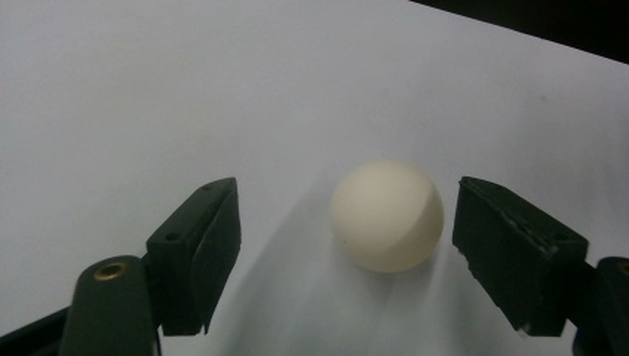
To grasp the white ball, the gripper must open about 38 mm.
